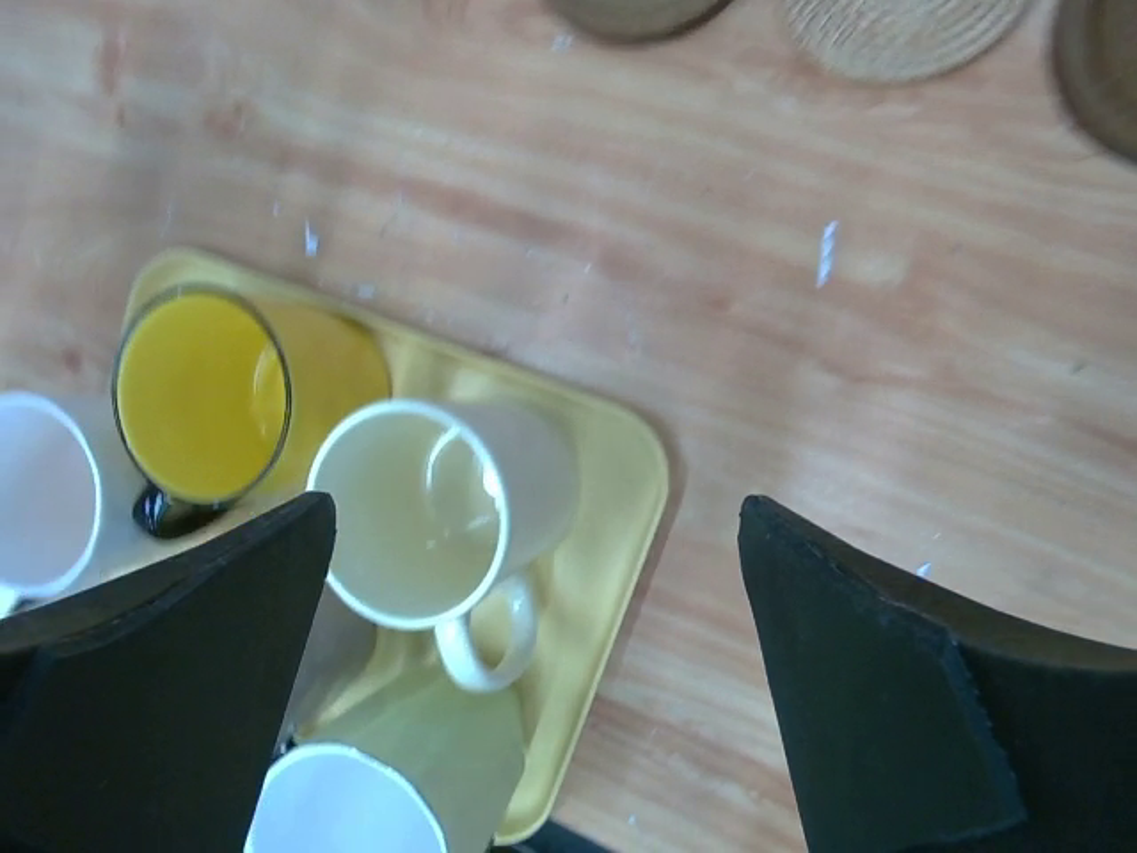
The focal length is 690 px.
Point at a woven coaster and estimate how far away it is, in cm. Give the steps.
Pixel: (866, 39)
Edge pixels: (796, 41), (995, 41)
Apparent size = 995 - 796 = 199 px
Physical size ≈ 7.6 cm
Depth = focal length * physical size / apparent size = 690 * 7.6 / 199 = 26.4 cm
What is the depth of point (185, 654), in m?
0.09
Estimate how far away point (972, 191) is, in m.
0.28
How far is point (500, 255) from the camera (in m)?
0.33
